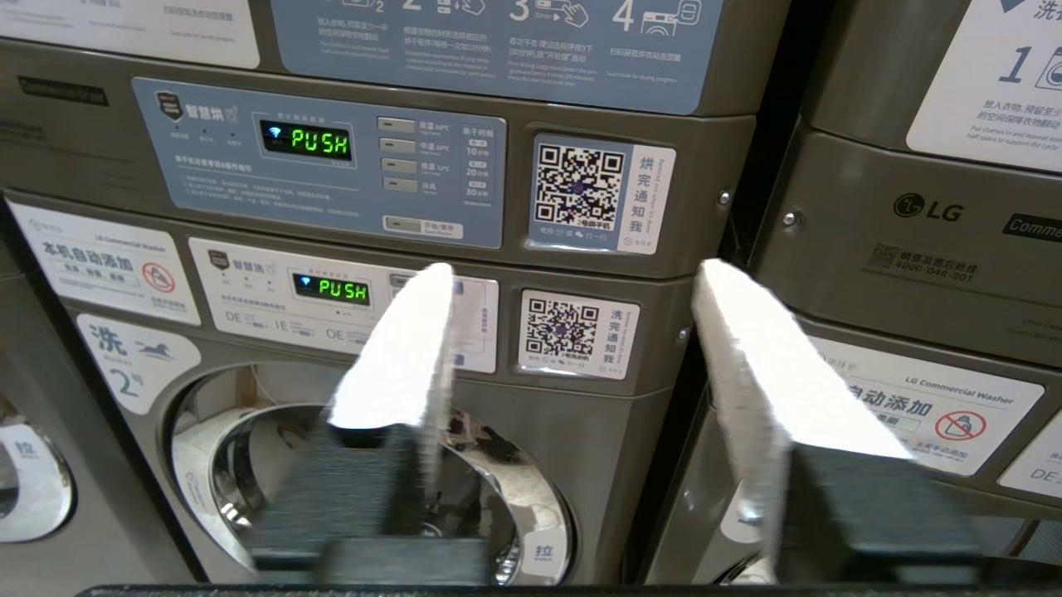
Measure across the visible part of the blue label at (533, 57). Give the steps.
Physical size ≈ 28.2 cm
Edges: (282, 57), (709, 57)
Size in pixels = 709 − 282 = 427 px
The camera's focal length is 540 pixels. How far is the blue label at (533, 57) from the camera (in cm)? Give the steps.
Distance from the camera = focal length × physical size / size in pixels = 540 × 28.2 / 427 = 35.7 cm
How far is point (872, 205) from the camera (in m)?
0.354
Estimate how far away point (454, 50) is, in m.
0.349
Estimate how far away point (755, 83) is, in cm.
35.7
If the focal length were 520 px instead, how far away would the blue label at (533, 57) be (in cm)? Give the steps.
Distance from the camera = focal length × physical size / size in pixels = 520 × 28.2 / 427 = 34.3 cm
